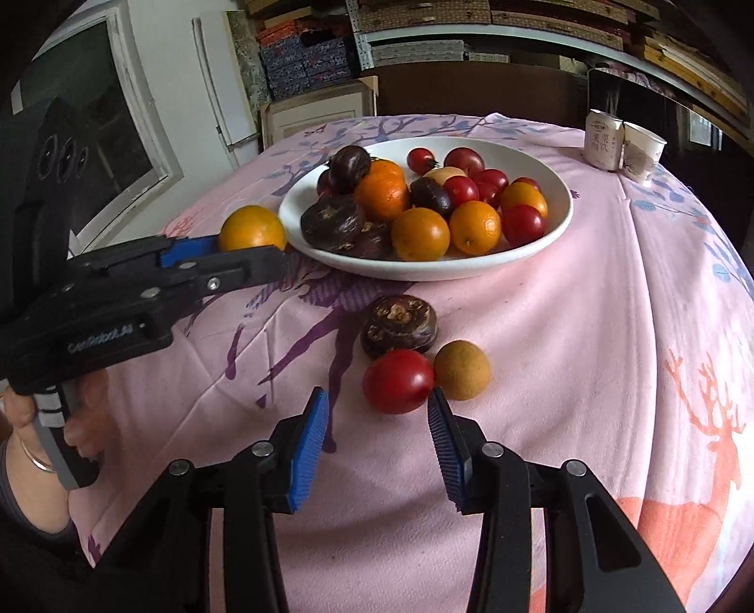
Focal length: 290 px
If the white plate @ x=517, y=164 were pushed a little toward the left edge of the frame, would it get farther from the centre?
No
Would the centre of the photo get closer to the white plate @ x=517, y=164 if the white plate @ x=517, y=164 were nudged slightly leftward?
Yes
